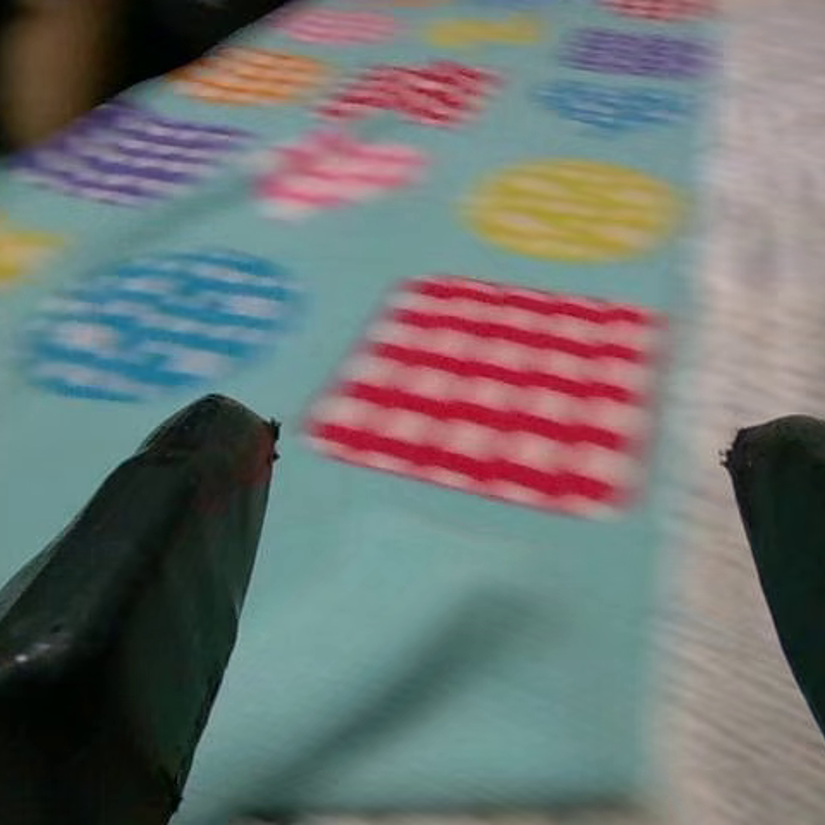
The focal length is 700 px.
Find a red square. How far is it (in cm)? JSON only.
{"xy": [495, 391], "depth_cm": 29.5}
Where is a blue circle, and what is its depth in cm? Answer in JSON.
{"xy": [164, 322], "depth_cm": 33.5}
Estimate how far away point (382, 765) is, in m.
0.172
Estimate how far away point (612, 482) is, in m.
0.255
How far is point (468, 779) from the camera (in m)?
0.169
